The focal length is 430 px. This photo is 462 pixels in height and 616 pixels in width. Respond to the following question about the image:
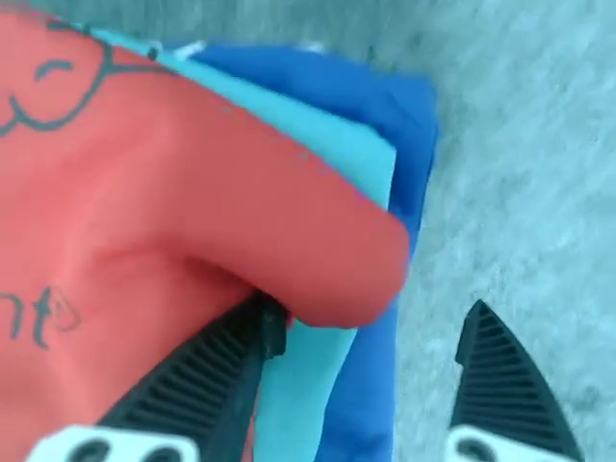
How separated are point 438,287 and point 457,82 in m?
0.079

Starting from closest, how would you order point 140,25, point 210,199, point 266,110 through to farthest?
1. point 210,199
2. point 266,110
3. point 140,25

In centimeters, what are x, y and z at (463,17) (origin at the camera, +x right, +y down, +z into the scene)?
(5.1, -7.5, 15.3)

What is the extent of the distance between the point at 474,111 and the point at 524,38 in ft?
0.096

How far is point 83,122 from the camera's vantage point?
0.347 feet

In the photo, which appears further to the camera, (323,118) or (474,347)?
(323,118)

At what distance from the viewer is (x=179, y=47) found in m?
0.154

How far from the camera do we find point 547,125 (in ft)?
0.533

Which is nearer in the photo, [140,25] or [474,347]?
[474,347]

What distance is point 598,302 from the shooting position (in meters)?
0.179

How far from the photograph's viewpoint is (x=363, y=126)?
0.127 metres

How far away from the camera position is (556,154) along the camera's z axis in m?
0.165

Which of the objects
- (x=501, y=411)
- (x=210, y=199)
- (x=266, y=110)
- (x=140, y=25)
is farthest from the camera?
(x=140, y=25)

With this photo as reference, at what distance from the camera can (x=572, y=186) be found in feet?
0.550

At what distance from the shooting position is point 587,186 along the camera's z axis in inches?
6.60

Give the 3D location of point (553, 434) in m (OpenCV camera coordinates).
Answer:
(0.042, 0.036, 0.076)

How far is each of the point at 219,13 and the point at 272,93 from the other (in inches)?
1.84

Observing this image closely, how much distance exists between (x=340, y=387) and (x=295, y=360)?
2.2cm

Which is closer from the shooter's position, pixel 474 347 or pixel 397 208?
pixel 474 347

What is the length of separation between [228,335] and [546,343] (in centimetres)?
14.2

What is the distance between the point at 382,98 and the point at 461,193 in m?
0.059

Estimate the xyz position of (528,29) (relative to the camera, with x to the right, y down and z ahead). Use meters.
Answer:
(0.075, -0.072, 0.154)

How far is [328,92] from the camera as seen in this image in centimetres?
13.1
